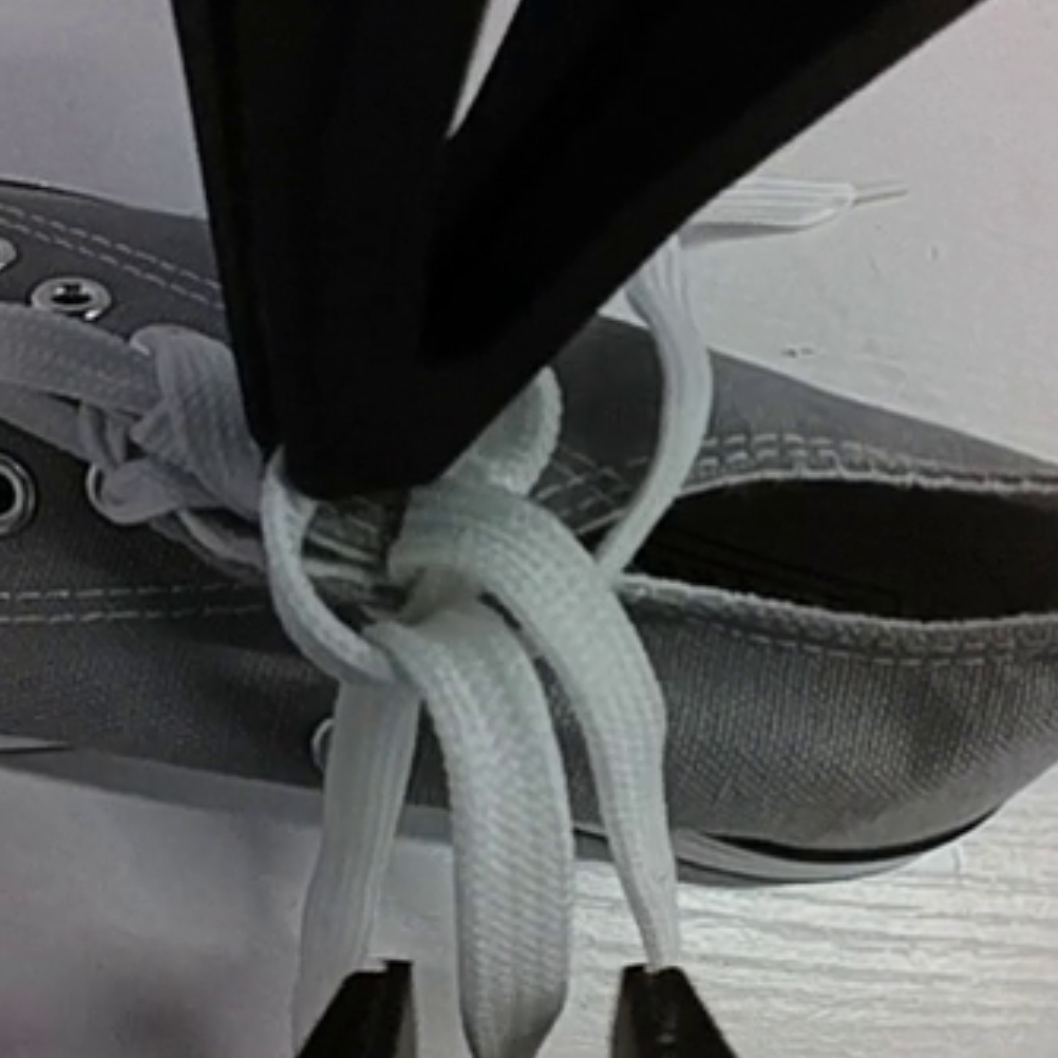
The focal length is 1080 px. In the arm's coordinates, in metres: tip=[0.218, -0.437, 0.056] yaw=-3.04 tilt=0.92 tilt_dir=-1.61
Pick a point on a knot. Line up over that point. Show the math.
Knot: at (185, 454)
Spot straight below the gripper: (530, 1004)
Offset right in the image ≈ -0.035 m
Offset up in the image ≈ 0.049 m
Image right, in the arm's axes = (cos(yaw), sin(yaw)) = (cos(-3.04), sin(-3.04)) = (-0.995, -0.101)
Image up, in the arm's axes = (-sin(yaw), cos(yaw)) = (0.101, -0.995)
Move = offset right * image right + offset up * image up = -0.035 * (-0.995, -0.101) + 0.049 * (0.101, -0.995) = (0.040, -0.045) m
Target = tip + move = (0.218, -0.437) + (0.040, -0.045) = (0.258, -0.482) m
Distance to move = sqrt(0.040^2 + (-0.045)^2) = 0.060 m
Lined up already (within 0.02 m)? 0.060 >= 0.02, so no
